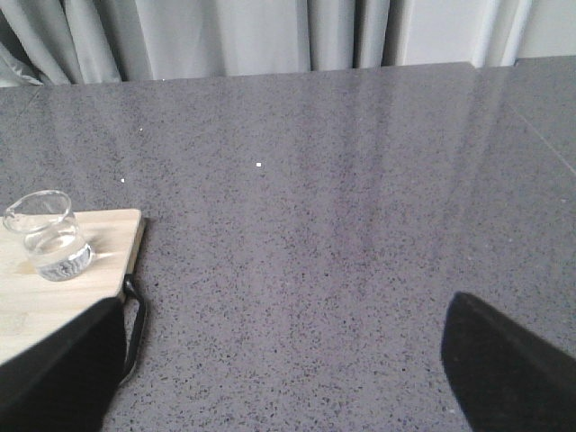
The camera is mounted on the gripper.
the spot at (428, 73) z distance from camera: 68 cm
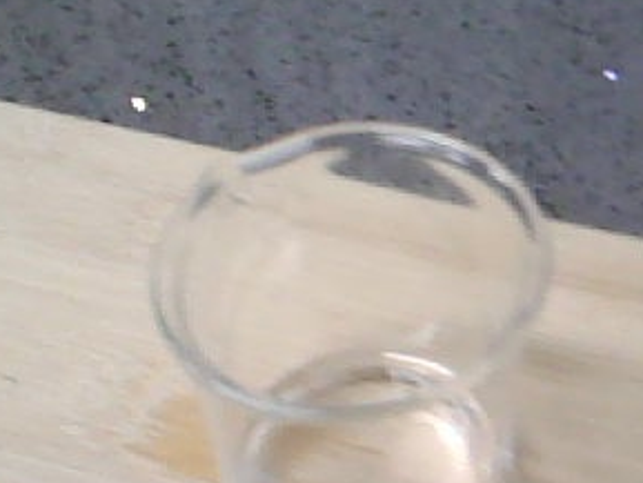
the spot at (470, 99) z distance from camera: 27 cm
